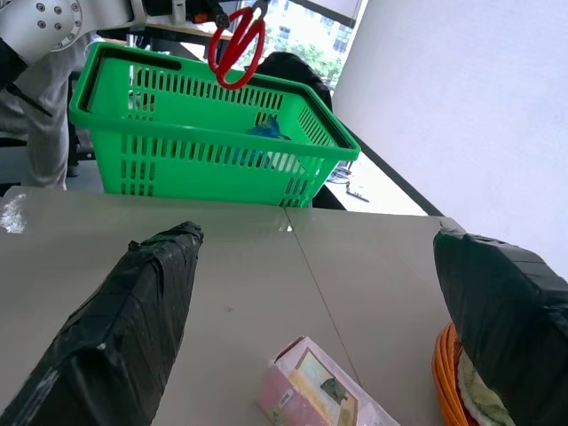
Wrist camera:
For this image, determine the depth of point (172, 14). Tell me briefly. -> Looks like 35.2 centimetres.
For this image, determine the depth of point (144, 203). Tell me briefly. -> Looks like 49.2 centimetres.
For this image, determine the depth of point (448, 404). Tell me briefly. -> Looks like 29.9 centimetres.
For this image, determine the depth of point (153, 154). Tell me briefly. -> Looks like 48.4 centimetres.
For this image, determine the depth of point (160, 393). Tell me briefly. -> Looks like 7.3 centimetres.
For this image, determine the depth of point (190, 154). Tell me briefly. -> Looks like 49.4 centimetres.
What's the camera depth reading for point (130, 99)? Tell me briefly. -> The camera is 69.3 centimetres from point (130, 99).
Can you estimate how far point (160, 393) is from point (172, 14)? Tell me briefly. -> Close to 37.9 centimetres.
